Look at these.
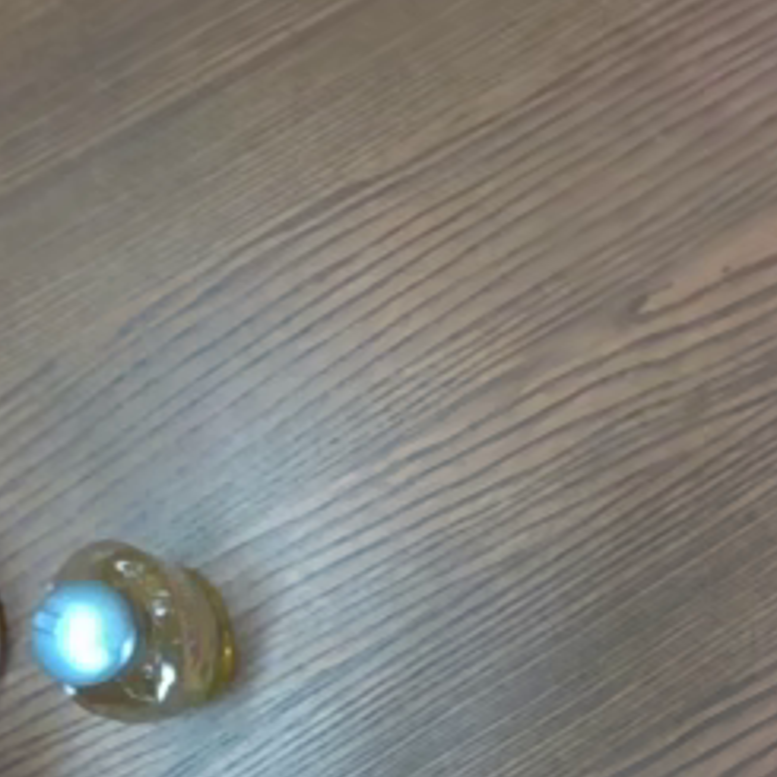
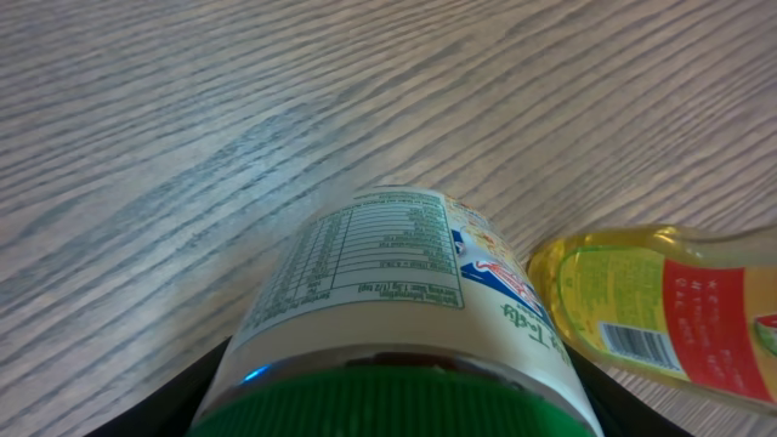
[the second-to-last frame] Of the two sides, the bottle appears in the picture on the left.
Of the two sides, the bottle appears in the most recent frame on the right.
